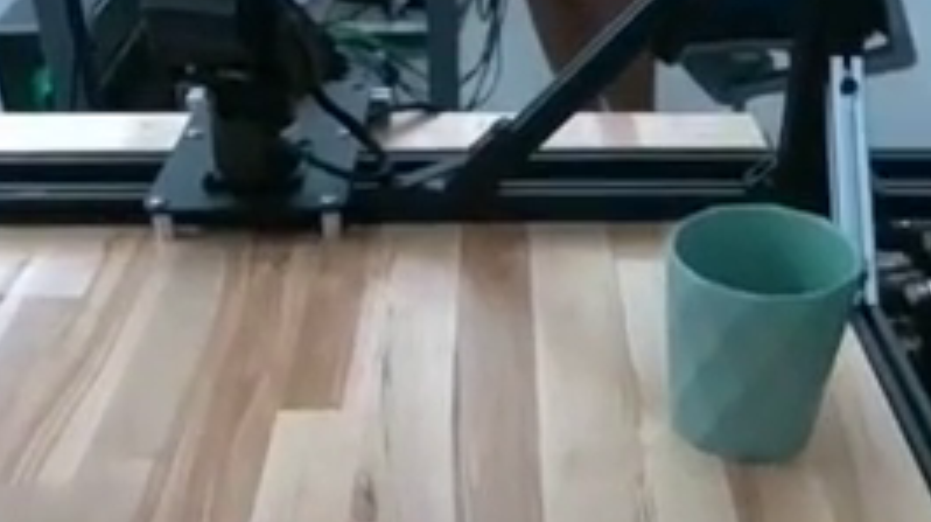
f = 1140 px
Question: 4.1 cm: is the dark green mug wider than that?
A: No
B: Yes
Answer: B

Question: What is the longest dimension of the dark green mug?
A: 26 cm
B: 12 cm
C: 3 cm
D: 6 cm
Answer: B

Question: What distance separates the dark green mug from the camera?
A: 37 cm
B: 56 cm
C: 86 cm
Answer: B

